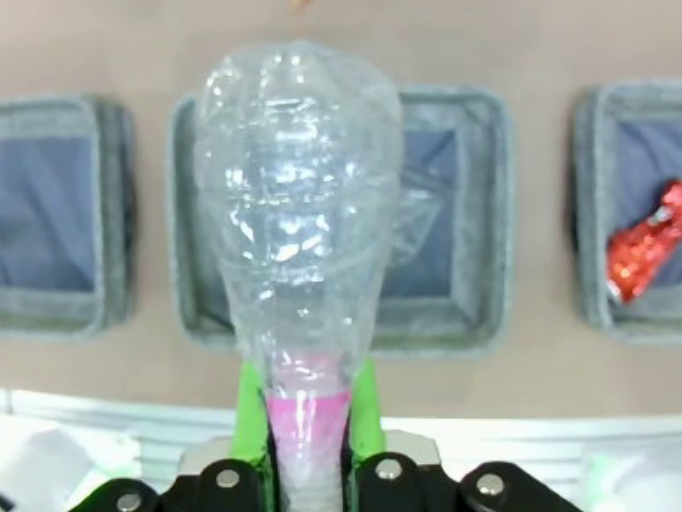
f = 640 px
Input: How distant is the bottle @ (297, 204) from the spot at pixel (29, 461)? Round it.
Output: Around 78 cm, point to point.
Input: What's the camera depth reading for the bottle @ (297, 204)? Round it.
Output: Roughly 12 cm from the viewpoint.
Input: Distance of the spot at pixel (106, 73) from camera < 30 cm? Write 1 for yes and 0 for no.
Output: 0
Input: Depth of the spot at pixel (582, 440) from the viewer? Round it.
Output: Close to 76 cm.
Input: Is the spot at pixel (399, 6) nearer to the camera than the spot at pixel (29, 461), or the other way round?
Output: Looks like the spot at pixel (399, 6).
